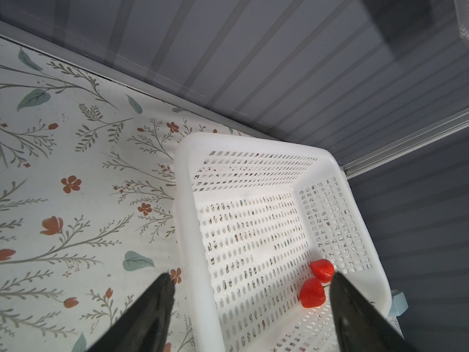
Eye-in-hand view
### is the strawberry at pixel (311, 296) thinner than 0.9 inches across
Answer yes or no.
No

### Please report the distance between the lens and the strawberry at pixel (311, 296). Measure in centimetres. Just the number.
33.8

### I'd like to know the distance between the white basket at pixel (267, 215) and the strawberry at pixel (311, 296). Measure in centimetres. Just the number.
13.7

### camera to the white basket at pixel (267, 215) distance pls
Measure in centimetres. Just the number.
38.1

